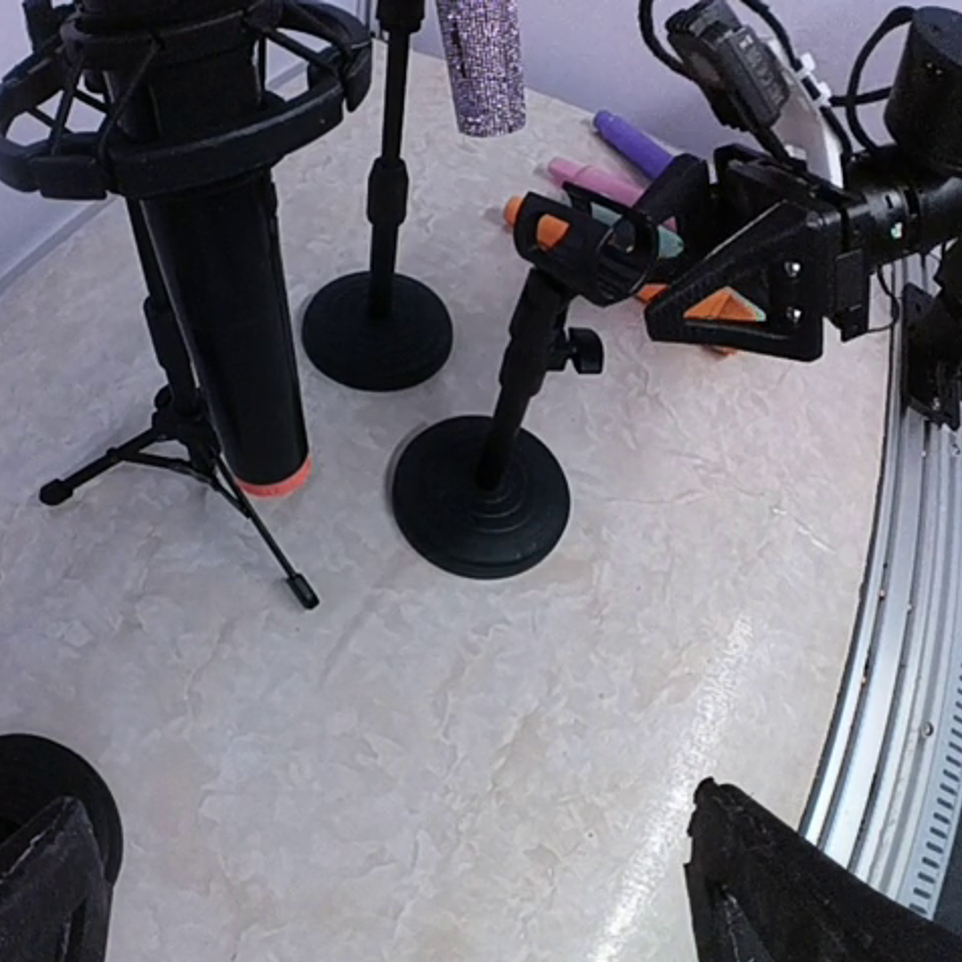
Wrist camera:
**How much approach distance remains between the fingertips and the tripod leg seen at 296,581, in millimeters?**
274 mm

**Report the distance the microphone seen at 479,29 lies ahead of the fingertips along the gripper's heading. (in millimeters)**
290 mm

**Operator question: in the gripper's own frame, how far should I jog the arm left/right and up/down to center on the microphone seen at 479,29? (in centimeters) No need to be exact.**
right 4 cm and up 15 cm

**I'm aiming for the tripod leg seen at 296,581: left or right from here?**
left

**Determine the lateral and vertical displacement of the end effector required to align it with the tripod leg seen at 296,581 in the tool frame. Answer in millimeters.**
left 51 mm and down 137 mm

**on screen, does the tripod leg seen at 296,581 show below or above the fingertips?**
above

